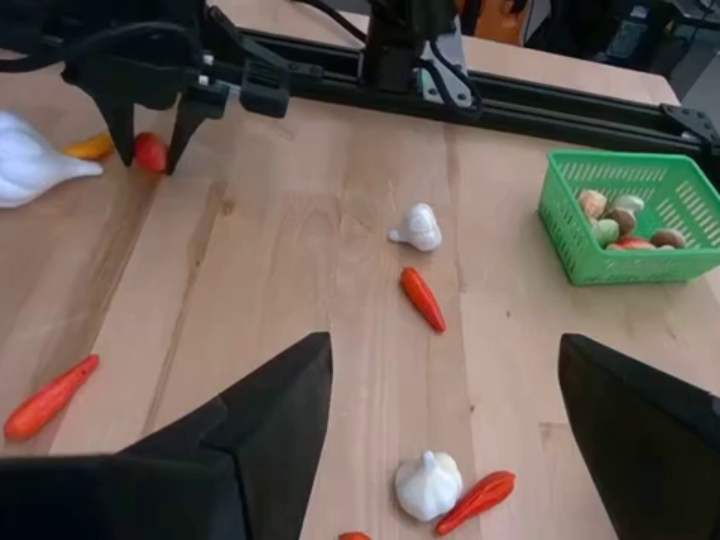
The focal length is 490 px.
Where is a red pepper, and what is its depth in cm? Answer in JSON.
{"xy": [417, 290], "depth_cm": 35.1}
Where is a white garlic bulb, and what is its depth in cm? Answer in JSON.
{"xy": [420, 233], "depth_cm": 37.0}
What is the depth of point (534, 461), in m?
0.30
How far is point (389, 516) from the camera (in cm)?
26.8
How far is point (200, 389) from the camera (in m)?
0.29
